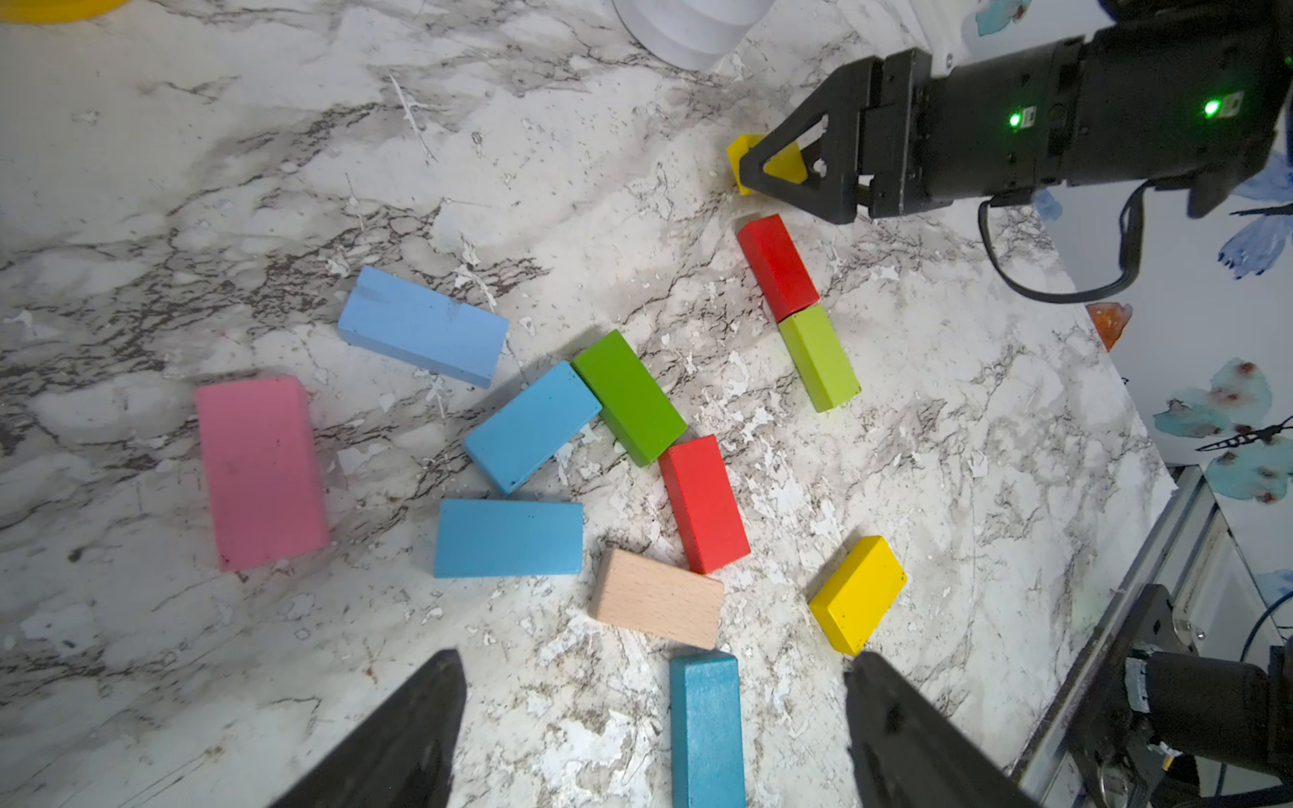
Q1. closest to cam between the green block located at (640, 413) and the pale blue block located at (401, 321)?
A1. The pale blue block.

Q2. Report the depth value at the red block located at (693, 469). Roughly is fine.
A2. 9 in.

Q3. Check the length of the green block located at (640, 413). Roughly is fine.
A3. 2 in.

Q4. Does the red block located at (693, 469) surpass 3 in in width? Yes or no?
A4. No.

